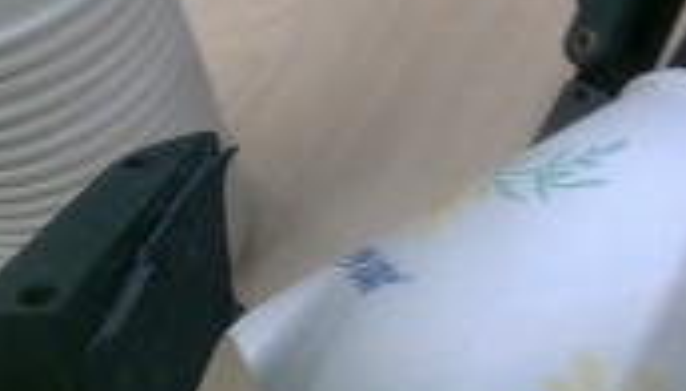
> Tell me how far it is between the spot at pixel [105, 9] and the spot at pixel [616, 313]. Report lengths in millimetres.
That's roughly 115 mm.
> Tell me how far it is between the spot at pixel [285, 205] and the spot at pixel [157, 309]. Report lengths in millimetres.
That's roughly 177 mm.
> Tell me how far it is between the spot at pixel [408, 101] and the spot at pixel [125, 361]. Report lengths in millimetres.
That's roughly 212 mm.
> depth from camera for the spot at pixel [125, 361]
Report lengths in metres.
Depth: 0.08 m.
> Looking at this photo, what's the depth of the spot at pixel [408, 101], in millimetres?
Maybe 280 mm.
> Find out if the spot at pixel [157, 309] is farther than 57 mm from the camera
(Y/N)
Y.
